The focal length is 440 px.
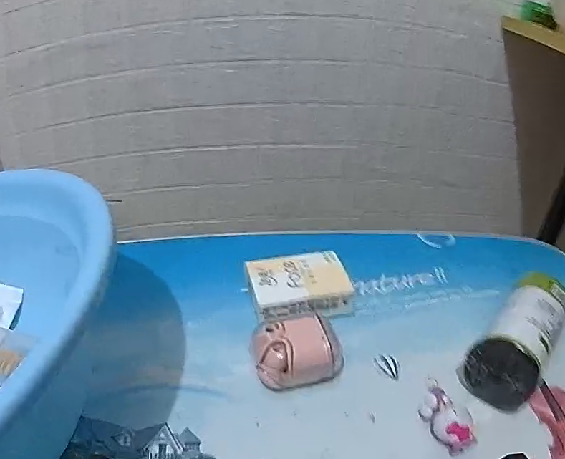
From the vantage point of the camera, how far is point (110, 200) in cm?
80.2

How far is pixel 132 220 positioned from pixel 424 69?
0.60 metres

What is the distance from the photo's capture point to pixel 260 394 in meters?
0.23

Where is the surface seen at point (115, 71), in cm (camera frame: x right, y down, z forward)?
(-27.4, -27.6, 67.0)

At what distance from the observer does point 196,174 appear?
0.79 m

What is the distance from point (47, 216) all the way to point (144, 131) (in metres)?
0.52

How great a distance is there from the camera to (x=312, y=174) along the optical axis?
804 millimetres

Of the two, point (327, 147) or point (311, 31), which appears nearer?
point (311, 31)

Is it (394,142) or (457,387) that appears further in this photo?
(394,142)

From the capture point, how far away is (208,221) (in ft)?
2.77

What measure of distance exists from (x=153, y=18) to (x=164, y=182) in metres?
0.30

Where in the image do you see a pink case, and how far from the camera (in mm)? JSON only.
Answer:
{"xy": [297, 353], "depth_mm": 222}

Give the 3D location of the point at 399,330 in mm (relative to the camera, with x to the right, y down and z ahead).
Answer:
(76, 64, 274)

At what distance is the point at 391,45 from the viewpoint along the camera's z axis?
67.4cm

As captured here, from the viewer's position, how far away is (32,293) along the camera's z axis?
0.27 metres

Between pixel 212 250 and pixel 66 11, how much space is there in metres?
0.55

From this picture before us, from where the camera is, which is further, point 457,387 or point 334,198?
point 334,198

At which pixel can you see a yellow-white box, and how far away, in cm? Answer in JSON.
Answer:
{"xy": [299, 282], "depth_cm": 27.6}

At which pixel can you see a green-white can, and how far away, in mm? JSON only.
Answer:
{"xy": [518, 338], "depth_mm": 202}

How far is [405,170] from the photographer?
80.5 cm
